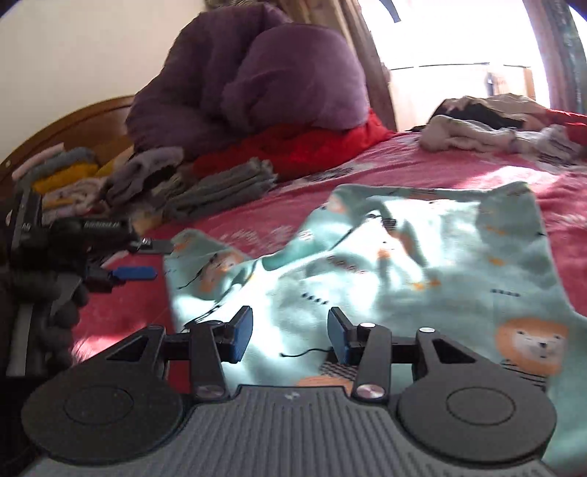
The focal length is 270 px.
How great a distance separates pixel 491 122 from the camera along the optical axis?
0.70 metres

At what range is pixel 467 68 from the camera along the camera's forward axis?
2.19 meters

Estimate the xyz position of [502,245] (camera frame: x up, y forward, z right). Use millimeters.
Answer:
(2, 218, 219)

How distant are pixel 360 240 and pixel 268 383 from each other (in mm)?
181

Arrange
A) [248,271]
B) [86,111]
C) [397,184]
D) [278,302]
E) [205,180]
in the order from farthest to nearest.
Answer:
[86,111]
[205,180]
[397,184]
[248,271]
[278,302]

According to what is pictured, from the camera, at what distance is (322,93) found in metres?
0.62

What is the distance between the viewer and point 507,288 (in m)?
0.17

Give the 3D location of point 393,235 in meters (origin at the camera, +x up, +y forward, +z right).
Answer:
(0.013, 0.290, 0.116)

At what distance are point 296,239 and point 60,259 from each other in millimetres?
254

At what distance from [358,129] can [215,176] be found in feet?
1.46

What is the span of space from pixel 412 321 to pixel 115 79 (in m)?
1.71

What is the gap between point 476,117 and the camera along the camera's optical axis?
73.4 cm

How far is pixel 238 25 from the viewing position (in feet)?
2.04

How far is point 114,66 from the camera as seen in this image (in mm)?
1051

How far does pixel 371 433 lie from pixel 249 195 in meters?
0.55

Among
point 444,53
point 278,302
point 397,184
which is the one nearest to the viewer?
point 278,302

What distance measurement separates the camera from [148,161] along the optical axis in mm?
537

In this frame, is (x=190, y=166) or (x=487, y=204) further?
(x=190, y=166)

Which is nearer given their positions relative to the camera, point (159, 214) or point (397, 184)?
point (397, 184)

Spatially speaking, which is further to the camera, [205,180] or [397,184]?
[205,180]

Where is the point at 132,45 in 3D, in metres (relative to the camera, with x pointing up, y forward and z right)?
(1.214, 1.097, -0.941)

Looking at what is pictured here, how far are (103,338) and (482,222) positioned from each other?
48.0 cm

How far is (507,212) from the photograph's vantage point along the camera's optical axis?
0.24 metres
